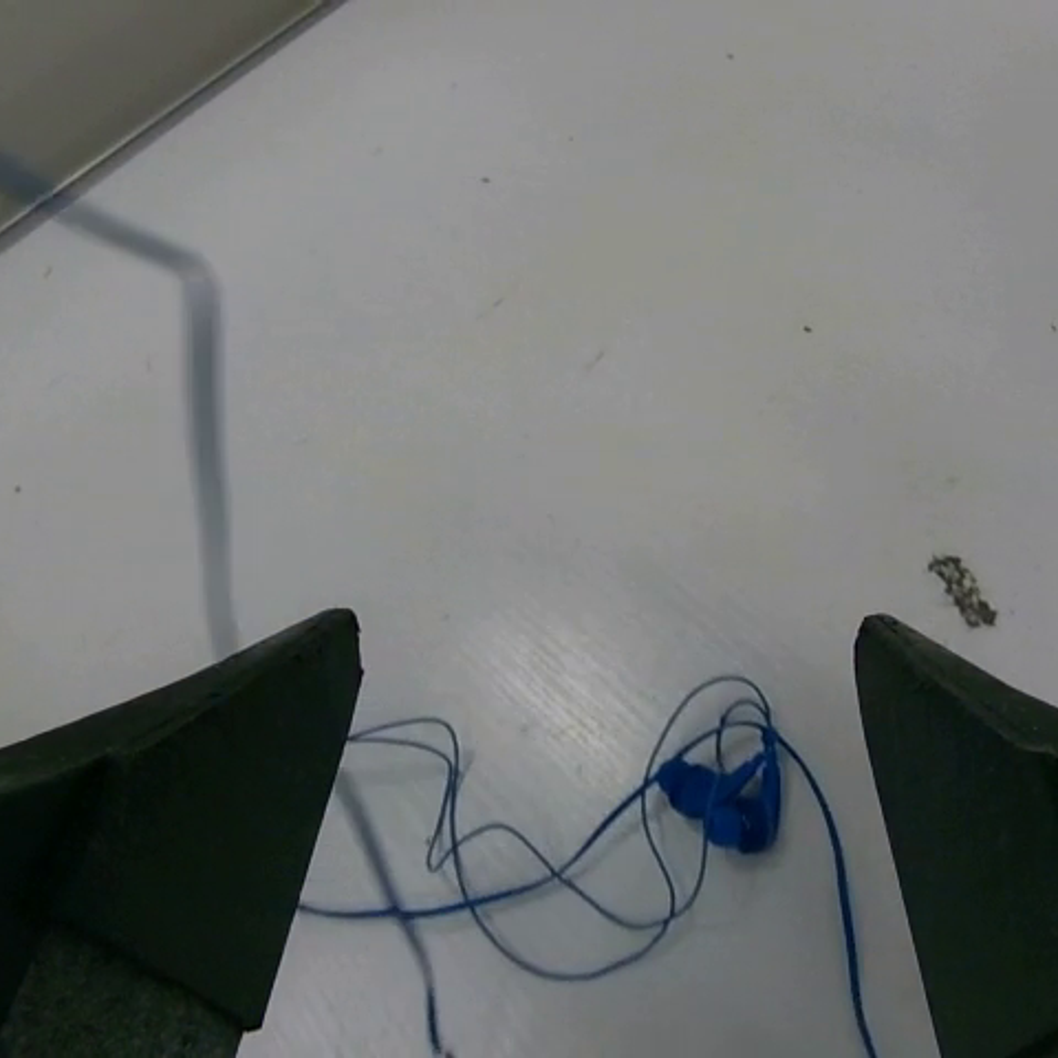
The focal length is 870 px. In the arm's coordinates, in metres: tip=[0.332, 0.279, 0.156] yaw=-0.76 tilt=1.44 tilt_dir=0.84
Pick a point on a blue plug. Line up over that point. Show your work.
Blue plug: at (726, 801)
Going straight down, the gripper lands at: (714, 817)
Error right in the image ≈ 0.004 m
Error up in the image ≈ 0.005 m
Image right, in the arm's axes = (cos(yaw), sin(yaw)) = (cos(-0.76), sin(-0.76)) = (0.725, -0.689)
Image up, in the arm's axes = (-sin(yaw), cos(yaw)) = (0.689, 0.725)
Move = error right × image right + error up × image up = 0.004 × (0.725, -0.689) + 0.005 × (0.689, 0.725) = (0.006, 0.001) m
New position = tip + move = (0.332, 0.279) + (0.006, 0.001) = (0.338, 0.280) m
Distance to move = √(0.006² + 0.001²) = 0.006 m
Already lined up (within 0.02 m)? 0.006 < 0.02, so yes
